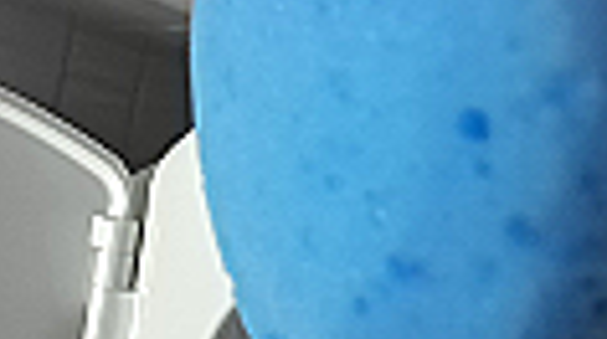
Along the camera's viewing axis, point (48, 310) is 28 cm out.
Between point (48, 310) and point (48, 218), the distance is 6 cm.
The range from the camera to point (33, 182) is 28 cm.
From point (23, 182) to point (12, 151) it is 2 cm.
